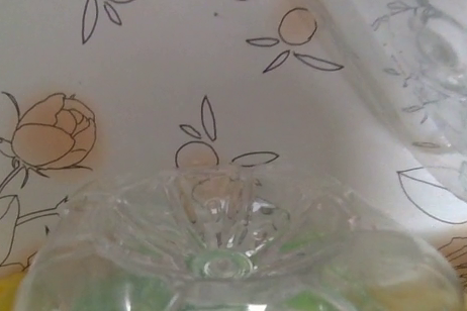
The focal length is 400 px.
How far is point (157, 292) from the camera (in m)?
0.068
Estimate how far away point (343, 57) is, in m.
0.088
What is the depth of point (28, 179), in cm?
8.8
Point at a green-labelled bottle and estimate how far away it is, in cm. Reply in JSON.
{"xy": [236, 305], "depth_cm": 6.7}
